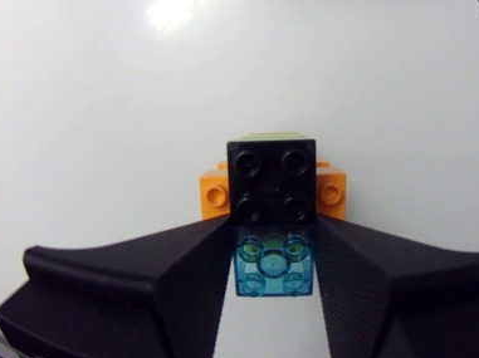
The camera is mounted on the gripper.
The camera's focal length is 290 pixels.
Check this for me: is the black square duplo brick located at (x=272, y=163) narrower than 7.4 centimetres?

Yes

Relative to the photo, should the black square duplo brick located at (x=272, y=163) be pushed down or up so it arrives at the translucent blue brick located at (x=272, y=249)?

Down

